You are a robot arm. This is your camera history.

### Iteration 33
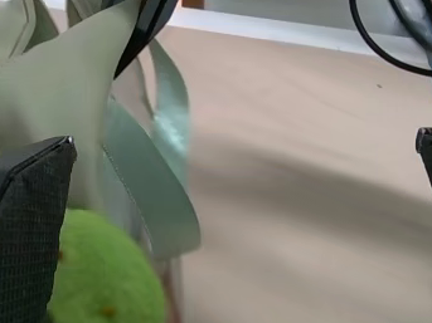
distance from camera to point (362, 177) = 44 cm

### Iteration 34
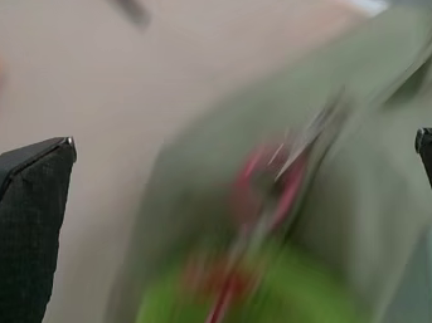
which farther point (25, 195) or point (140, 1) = point (140, 1)
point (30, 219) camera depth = 8 cm

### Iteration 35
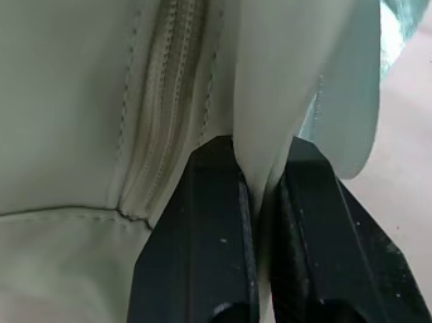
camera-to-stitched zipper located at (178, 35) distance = 9 cm
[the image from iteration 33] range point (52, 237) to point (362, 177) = 39 cm
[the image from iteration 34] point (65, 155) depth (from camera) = 10 cm
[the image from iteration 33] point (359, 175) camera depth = 45 cm
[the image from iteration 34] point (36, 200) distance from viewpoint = 8 cm
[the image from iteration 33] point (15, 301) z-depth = 7 cm
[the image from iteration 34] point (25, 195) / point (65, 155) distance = 2 cm
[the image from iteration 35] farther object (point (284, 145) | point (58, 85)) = point (58, 85)
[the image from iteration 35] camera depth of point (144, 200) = 12 cm
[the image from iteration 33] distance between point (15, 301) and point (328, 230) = 34 cm
